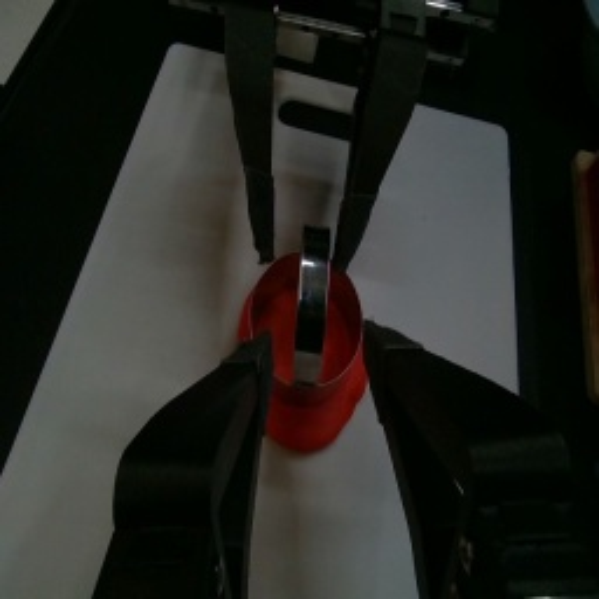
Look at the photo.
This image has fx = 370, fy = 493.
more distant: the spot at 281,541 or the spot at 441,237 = spot at 441,237
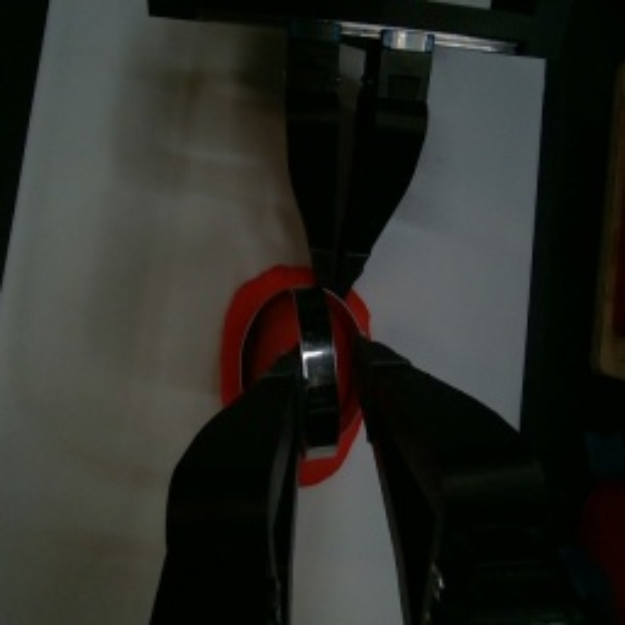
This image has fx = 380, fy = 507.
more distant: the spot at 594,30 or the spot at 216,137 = spot at 594,30
